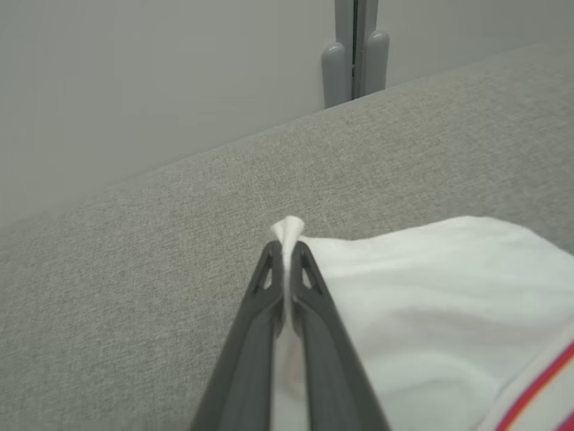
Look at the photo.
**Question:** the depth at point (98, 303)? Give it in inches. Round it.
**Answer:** 6 inches

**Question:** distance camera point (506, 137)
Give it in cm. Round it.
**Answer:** 17 centimetres

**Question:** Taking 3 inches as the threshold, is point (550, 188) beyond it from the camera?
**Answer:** Yep

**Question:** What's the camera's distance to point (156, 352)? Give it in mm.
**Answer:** 132 millimetres

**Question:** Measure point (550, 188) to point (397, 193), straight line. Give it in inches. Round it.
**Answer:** 3 inches

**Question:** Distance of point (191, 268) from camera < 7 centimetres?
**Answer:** Nope

